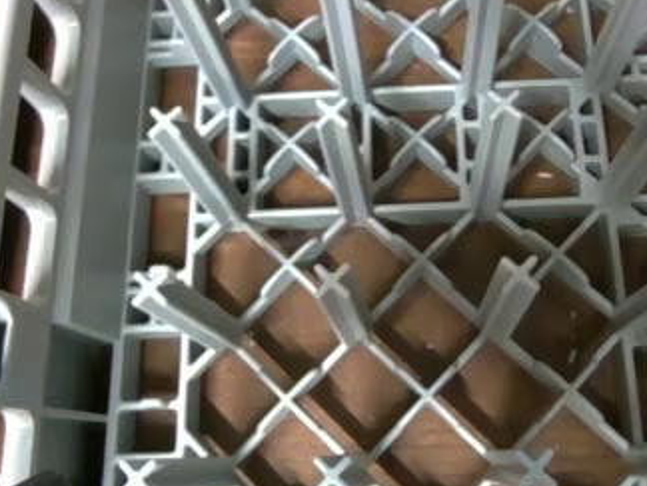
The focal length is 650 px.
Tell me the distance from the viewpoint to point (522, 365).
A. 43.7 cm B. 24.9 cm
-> B.
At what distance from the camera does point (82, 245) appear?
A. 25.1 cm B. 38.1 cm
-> A.
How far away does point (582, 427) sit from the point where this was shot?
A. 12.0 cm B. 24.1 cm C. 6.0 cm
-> B.
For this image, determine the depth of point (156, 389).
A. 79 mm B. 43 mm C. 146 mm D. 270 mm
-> D.
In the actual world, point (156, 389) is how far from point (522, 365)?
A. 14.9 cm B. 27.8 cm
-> A.
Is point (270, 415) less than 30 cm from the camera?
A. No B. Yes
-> B.
